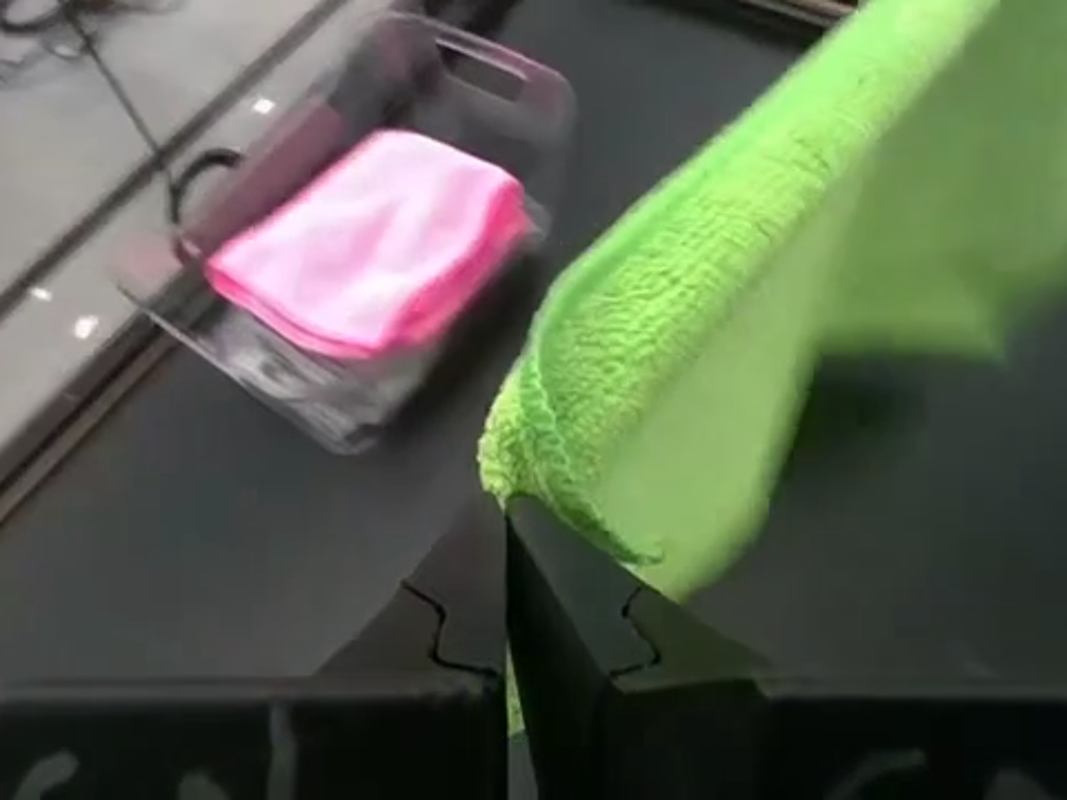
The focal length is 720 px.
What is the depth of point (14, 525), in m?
0.465
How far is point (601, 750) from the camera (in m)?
0.062
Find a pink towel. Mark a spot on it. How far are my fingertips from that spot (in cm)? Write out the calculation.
Where the fingertips would meet: pixel (504, 532), depth ≈ 11.0 cm
Pink towel: pixel (370, 258), depth ≈ 43.5 cm
Forward = object depth − fingertip depth = 43.5 − 11.0 = 32.5 cm
Right of the fingertips ≈ -5.1 cm
Down from the fingertips ≈ -10.8 cm
Straight-line distance = √(forward² + right² + down²) = √(32.5² + (-5.1)² + (-10.8)²) = 34.6 cm
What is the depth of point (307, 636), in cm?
40.6
